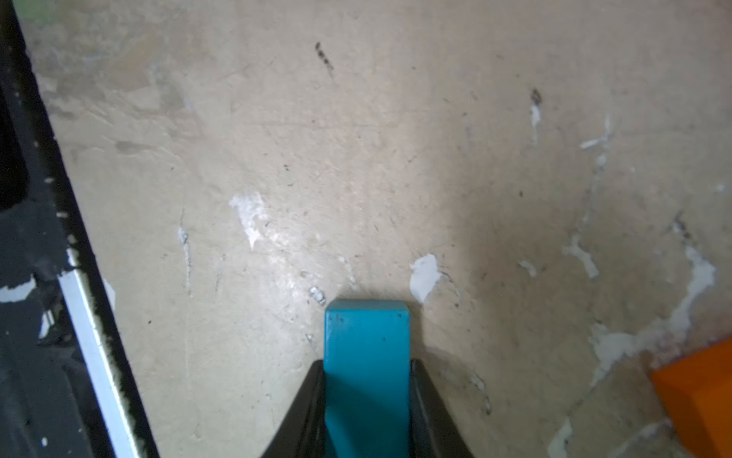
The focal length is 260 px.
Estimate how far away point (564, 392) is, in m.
0.10
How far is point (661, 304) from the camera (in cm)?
9.6
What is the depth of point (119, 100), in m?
0.11
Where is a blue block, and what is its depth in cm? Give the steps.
Location: (367, 326)
Endpoints: (325, 378), (408, 379)
Span in the image = √((408 − 325)² + (379 − 378)²) = 83 px
Real span ≈ 2.7 cm
Distance from the camera = focal length × real span / span in the image = 260 × 2.7 / 83 = 8.5 cm
